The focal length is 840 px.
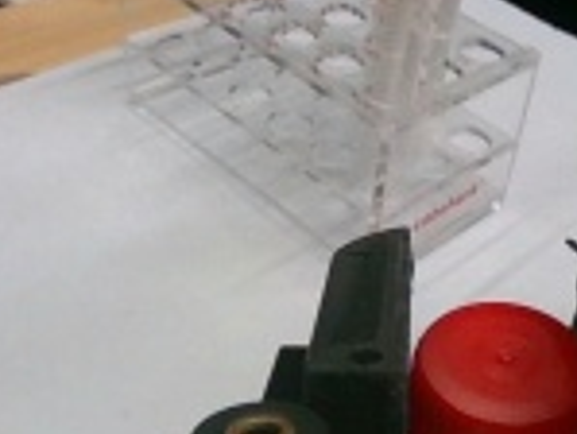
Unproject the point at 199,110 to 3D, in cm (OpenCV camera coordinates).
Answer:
(-3.8, -4.7, 38.9)

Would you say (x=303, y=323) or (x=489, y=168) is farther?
(x=489, y=168)

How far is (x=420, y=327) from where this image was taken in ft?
0.96

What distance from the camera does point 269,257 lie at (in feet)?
1.05

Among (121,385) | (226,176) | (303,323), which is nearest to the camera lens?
(121,385)

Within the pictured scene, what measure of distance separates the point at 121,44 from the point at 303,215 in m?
0.15

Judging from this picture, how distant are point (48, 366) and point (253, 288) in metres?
0.07

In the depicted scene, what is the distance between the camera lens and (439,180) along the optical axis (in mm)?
306

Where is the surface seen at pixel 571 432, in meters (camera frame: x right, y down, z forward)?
(0.031, 0.023, 0.087)

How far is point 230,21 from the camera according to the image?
0.32 metres

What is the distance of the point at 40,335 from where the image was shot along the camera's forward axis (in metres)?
0.29

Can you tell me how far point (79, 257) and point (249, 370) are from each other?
0.08 meters

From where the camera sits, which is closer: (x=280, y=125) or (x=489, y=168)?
(x=489, y=168)

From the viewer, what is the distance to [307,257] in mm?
321

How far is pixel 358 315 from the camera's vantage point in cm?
8.4

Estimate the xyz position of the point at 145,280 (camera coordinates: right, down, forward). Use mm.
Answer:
(-50, 23, 310)

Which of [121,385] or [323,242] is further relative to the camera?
[323,242]

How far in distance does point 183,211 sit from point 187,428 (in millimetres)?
103

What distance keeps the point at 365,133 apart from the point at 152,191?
10.2cm

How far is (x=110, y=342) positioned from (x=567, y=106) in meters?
0.25

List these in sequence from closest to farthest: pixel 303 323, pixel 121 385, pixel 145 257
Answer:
pixel 121 385 < pixel 303 323 < pixel 145 257

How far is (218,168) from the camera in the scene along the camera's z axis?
0.36 metres

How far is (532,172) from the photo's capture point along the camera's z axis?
0.37 metres
